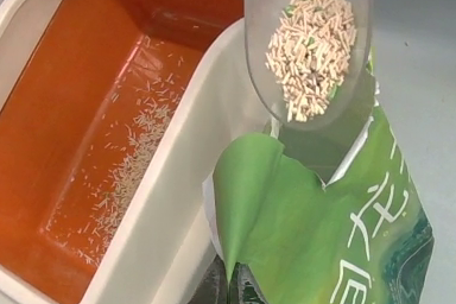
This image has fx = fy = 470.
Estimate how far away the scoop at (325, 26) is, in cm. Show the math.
Physical span ≈ 5.6 cm
Edge pixels: (246, 26), (369, 26)
Span in the image = 369 - 246 = 123 px
Depth = focal length × physical span / span in the image = 470 × 5.6 / 123 = 21.4 cm
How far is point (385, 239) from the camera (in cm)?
25.1
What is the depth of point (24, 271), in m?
0.43
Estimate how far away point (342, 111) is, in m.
0.20
